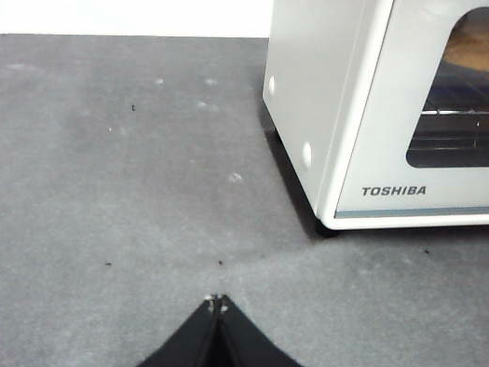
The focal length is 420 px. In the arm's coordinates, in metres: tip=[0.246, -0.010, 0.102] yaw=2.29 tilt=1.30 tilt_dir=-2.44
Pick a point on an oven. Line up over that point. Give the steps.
Oven: pixel (397, 122)
Spot straight below the gripper: below the image
Offset right in the image ≈ 0.094 m
Offset up in the image ≈ 0.130 m
Image right, in the arm's axes = (cos(yaw), sin(yaw)) = (cos(2.29), sin(2.29)) = (-0.659, 0.752)
Image up, in the arm's axes = (-sin(yaw), cos(yaw)) = (-0.752, -0.659)
Move = offset right · image right + offset up · image up = 0.094 · (-0.659, 0.752) + 0.130 · (-0.752, -0.659) = (-0.160, -0.015) m
New position = tip + move = (0.246, -0.010) + (-0.160, -0.015) = (0.086, -0.025) m
Distance to move = √((-0.160)² + (-0.015)²) = 0.161 m
Lined up before moving (within 0.02 m)? 0.161 ≥ 0.02, so no
